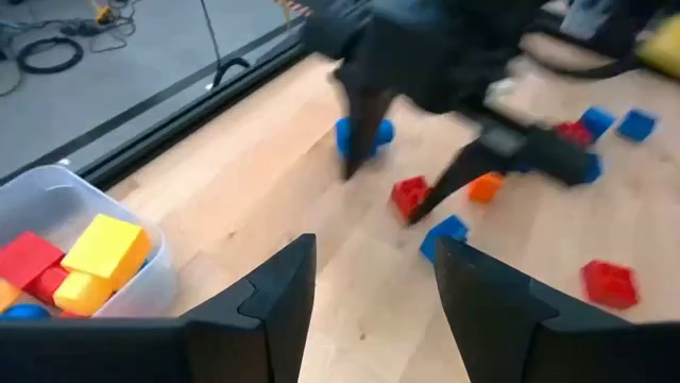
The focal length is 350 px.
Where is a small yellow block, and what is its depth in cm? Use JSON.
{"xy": [107, 254], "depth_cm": 21.3}
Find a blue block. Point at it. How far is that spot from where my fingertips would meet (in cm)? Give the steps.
Where the fingertips would meet: at (374, 255), depth ~ 11.0 cm
Blue block: at (635, 128), depth ~ 43.1 cm
Forward = object depth - fingertip depth = 43.1 - 11.0 = 32.1 cm
Right of the fingertips ~ 36.1 cm
Down from the fingertips ~ -10.3 cm
Total distance = sqrt(forward**2 + right**2 + down**2) = sqrt(32.1**2 + 36.1**2 + (-10.3)**2) = 49.4 cm
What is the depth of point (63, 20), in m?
1.975
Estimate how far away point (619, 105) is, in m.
0.488
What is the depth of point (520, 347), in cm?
6.3
